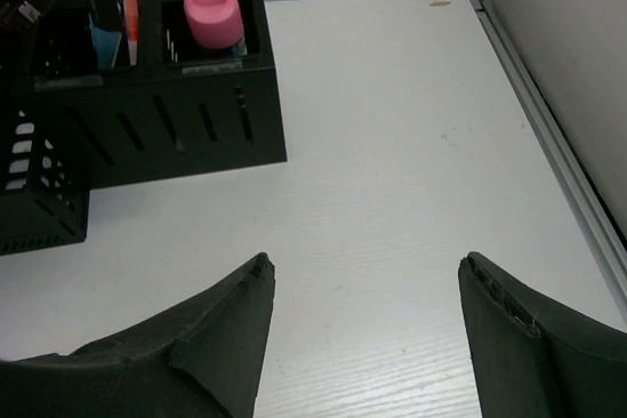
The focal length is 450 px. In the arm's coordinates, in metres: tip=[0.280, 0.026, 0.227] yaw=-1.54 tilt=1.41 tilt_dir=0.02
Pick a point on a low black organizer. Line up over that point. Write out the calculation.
Low black organizer: at (161, 119)
Where the gripper would land: (350, 386)
Offset right in the image ≈ -0.156 m
Offset up in the image ≈ 0.183 m
Image right, in the arm's axes = (cos(yaw), sin(yaw)) = (cos(-1.54), sin(-1.54)) = (0.031, -1.000)
Image up, in the arm's axes = (-sin(yaw), cos(yaw)) = (1.000, 0.031)
Move = offset right × image right + offset up × image up = -0.156 × (0.031, -1.000) + 0.183 × (1.000, 0.031) = (0.178, 0.162) m
New position = tip + move = (0.280, 0.026) + (0.178, 0.162) = (0.458, 0.188) m
Distance to move = √(0.178² + 0.162²) = 0.241 m
Lined up before moving (within 0.02 m)? 0.241 ≥ 0.02, so no
